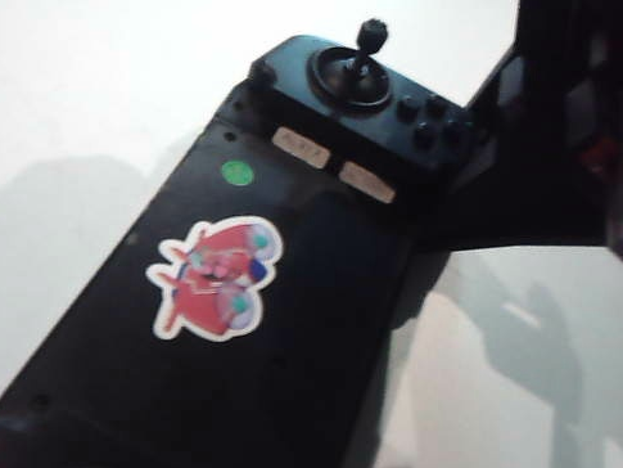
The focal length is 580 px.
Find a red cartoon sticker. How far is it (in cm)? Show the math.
Location: (215, 280)
Edge pixels: (148, 279), (272, 279)
Apparent size = 272 - 148 = 124 px
Physical size: about 3.5 cm
Depth = focal length * physical size / apparent size = 580 * 3.5 / 124 = 16.4 cm
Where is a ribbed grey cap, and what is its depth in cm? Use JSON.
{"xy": [371, 35], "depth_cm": 18.6}
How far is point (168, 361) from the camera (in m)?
0.145
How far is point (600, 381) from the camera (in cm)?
23.5
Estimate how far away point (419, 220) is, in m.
0.195
